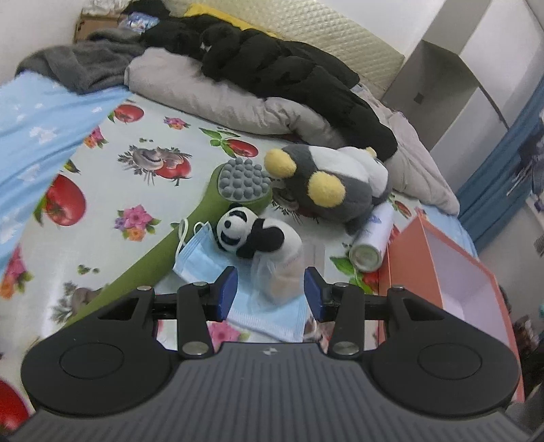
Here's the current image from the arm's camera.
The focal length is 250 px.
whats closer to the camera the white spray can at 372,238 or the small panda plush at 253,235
The small panda plush

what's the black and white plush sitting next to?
It's next to the long green plush-looking item.

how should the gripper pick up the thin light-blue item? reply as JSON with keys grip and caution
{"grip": "pinch a free edge gently", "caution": "it's thin and soft, so don't tug or snag it on the things around it"}

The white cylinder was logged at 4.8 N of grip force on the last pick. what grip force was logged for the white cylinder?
The white cylinder was logged at 4.8 N.

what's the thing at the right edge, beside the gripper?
an open orange box

